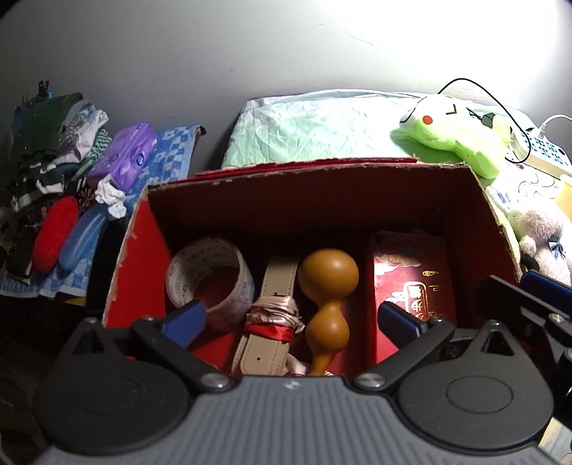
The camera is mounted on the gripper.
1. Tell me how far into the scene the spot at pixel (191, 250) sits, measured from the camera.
255mm
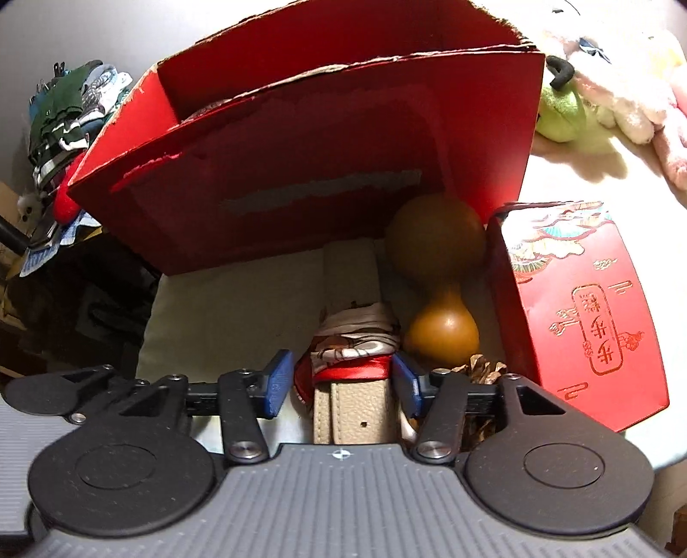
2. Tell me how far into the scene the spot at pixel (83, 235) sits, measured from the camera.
387mm
